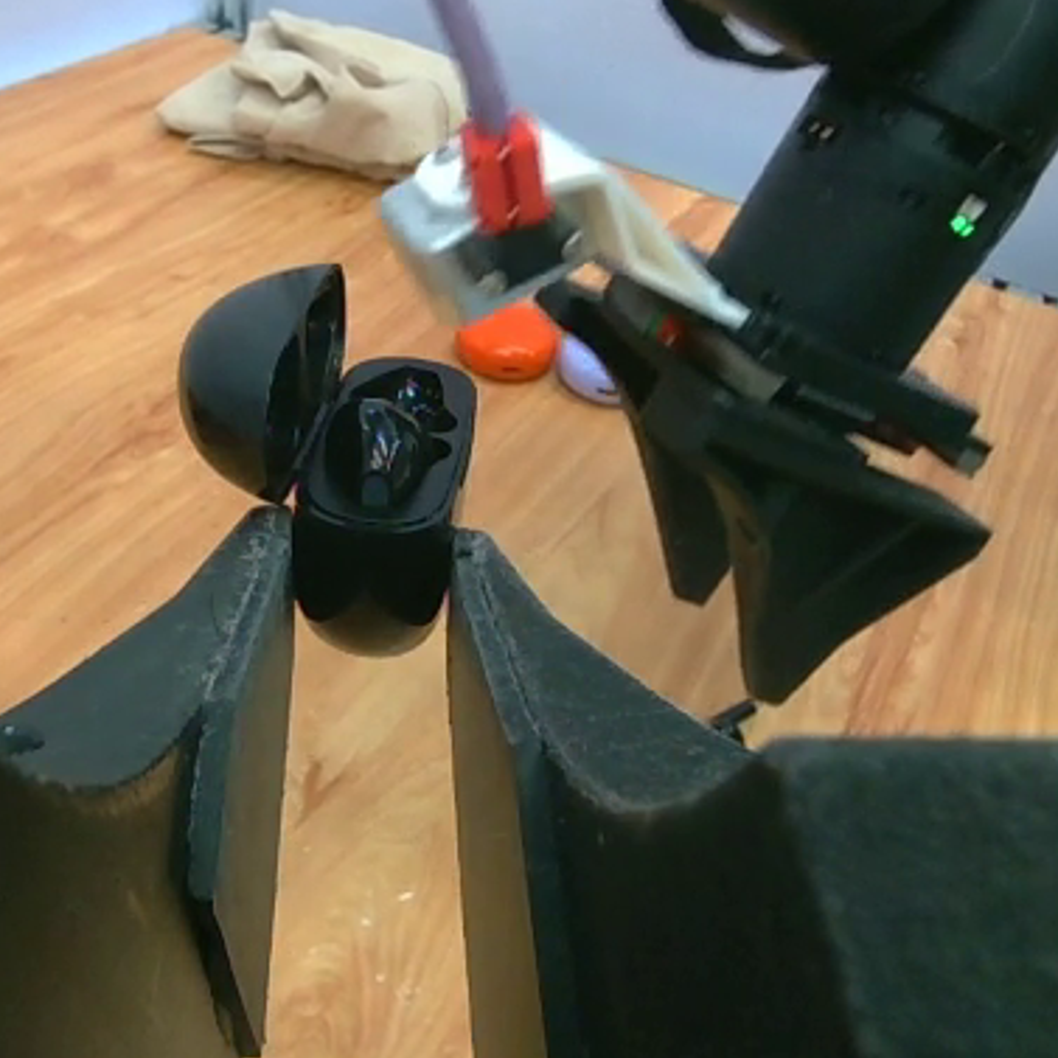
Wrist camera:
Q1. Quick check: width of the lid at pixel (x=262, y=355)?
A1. 2.0 cm

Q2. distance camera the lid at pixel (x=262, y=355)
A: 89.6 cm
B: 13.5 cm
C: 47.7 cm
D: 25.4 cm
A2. B

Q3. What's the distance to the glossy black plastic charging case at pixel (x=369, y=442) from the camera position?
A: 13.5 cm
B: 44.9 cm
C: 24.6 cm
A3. A

